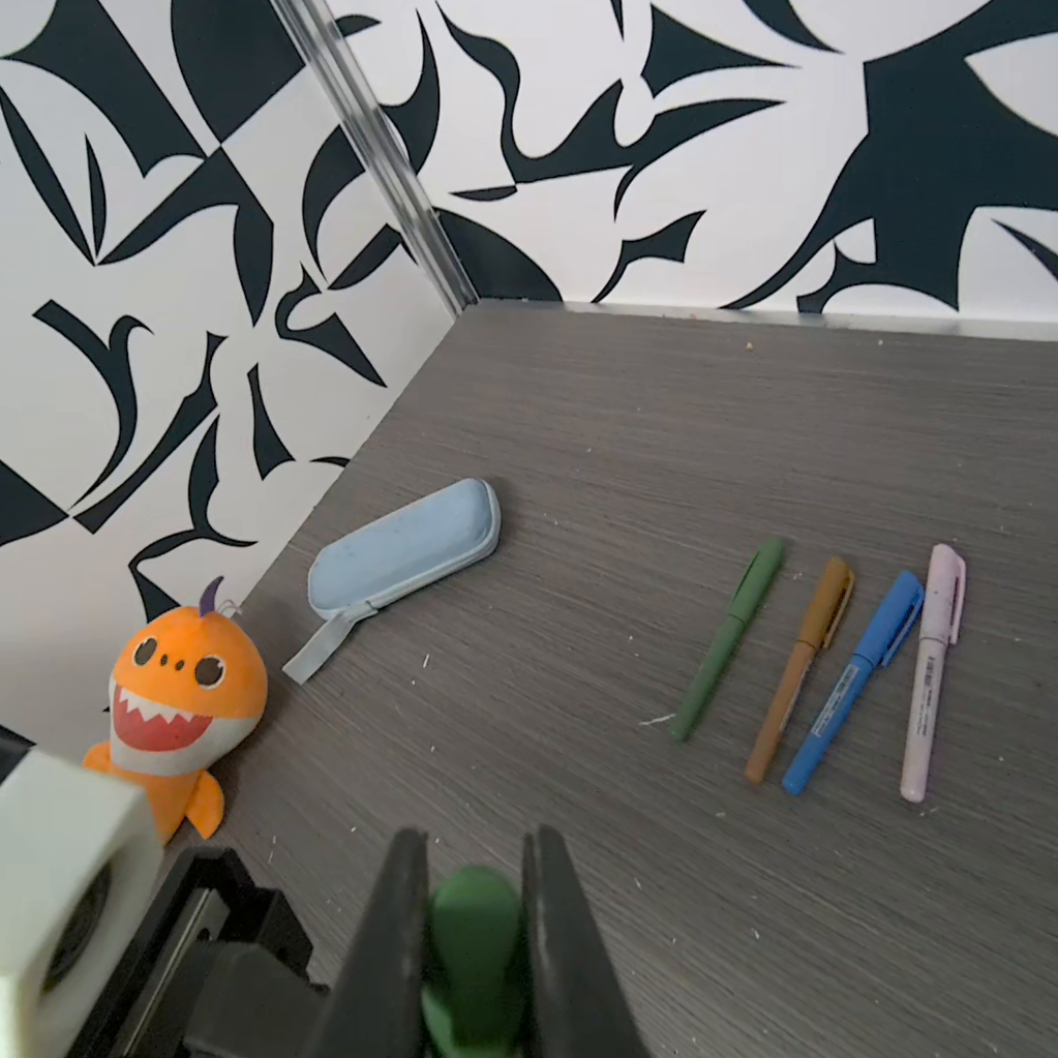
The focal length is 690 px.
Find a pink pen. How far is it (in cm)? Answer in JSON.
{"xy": [948, 569], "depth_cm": 39.6}
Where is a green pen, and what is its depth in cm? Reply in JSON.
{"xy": [762, 565], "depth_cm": 45.5}
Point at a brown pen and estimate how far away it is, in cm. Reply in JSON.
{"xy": [839, 581], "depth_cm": 42.3}
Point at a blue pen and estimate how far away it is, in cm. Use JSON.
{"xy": [901, 607], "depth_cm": 39.7}
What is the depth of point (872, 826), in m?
0.35
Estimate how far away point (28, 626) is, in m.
0.62
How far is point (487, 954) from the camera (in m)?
0.07
